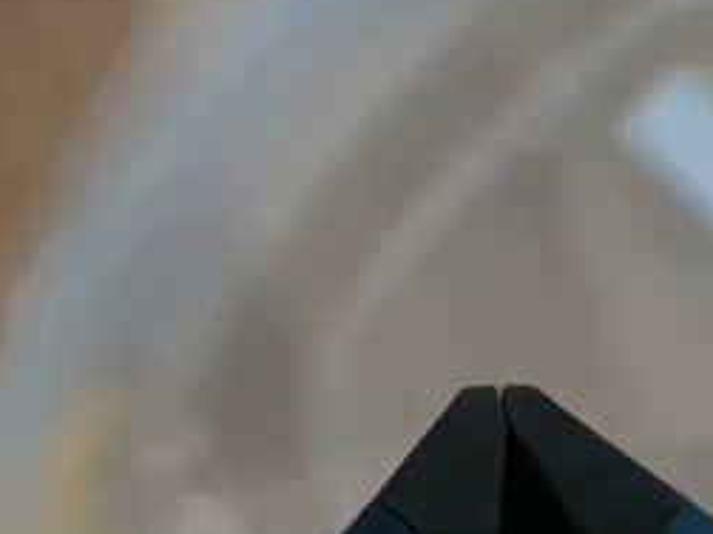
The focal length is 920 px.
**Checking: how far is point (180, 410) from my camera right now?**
I'd estimate 130 mm.

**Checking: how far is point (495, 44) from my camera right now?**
I'd estimate 119 mm.

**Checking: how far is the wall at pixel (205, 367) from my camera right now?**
I'd estimate 128 mm.

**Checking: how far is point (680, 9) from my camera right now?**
I'd estimate 117 mm.

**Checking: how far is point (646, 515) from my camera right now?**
I'd estimate 71 mm.

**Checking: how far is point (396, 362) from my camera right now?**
I'd estimate 125 mm.

